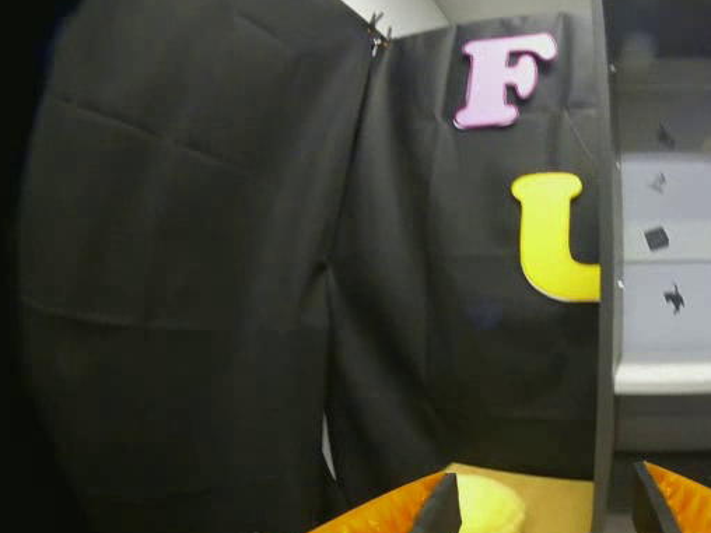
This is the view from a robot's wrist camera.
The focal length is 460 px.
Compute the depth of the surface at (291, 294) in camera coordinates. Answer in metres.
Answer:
Approximately 1.187 m.
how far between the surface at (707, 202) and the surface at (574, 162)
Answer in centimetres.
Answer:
Just about 35.7 cm.
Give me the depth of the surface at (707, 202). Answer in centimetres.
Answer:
57.6 cm, roughly.
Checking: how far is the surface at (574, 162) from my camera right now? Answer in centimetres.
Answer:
Around 88.4 cm.
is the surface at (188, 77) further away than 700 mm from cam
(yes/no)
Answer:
yes
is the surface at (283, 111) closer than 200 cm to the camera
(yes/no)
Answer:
yes
